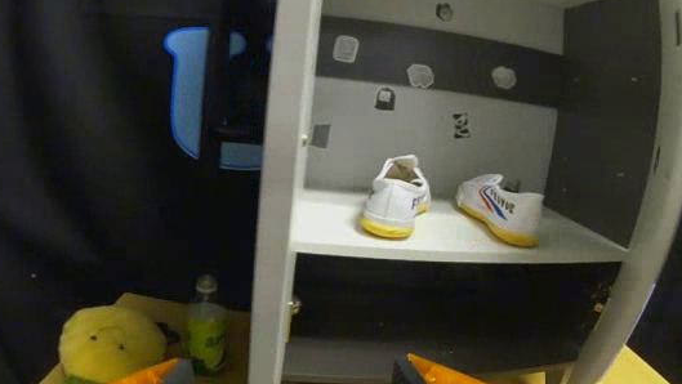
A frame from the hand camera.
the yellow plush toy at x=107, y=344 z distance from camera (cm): 45.5
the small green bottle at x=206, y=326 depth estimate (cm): 59.0
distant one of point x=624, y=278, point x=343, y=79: point x=343, y=79
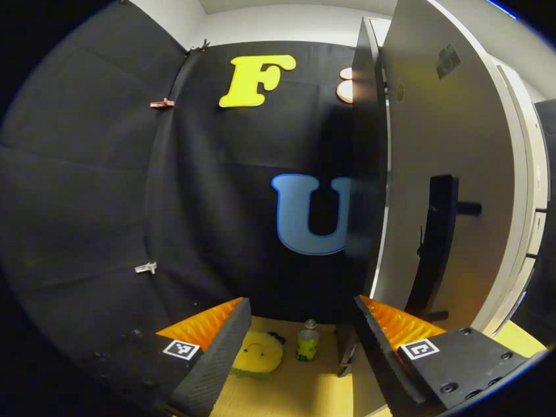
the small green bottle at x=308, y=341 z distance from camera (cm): 47.7
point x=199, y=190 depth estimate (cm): 72.5
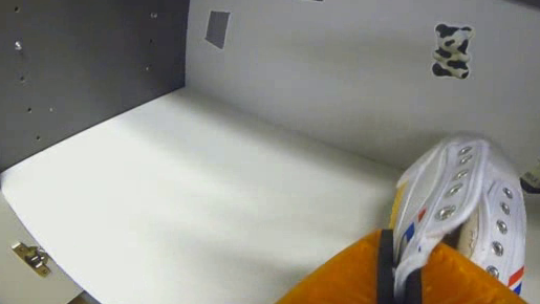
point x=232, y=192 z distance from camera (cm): 27.6
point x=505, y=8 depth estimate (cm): 18.0
